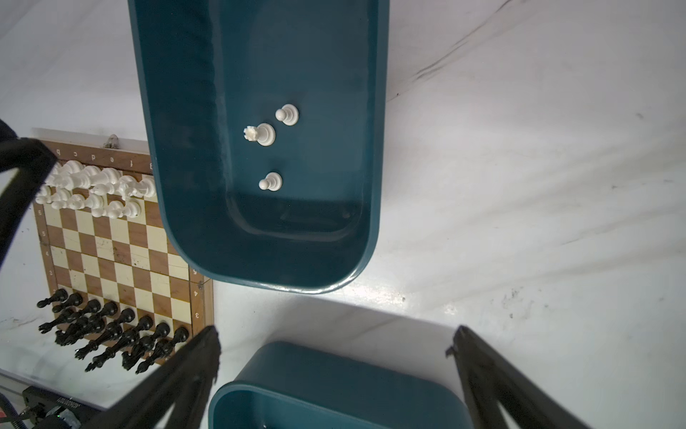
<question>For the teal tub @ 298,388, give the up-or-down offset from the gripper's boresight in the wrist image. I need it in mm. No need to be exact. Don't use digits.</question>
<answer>one hundred thirty millimetres down</answer>
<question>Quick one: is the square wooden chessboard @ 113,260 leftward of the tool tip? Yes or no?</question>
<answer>yes</answer>
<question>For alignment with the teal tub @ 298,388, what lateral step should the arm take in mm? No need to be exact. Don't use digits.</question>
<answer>twenty-eight millimetres left</answer>
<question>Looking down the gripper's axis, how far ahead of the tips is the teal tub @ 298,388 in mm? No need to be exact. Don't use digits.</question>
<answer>fifty-one millimetres</answer>
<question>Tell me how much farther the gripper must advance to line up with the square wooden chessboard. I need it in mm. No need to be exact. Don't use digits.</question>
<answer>one hundred sixty millimetres</answer>
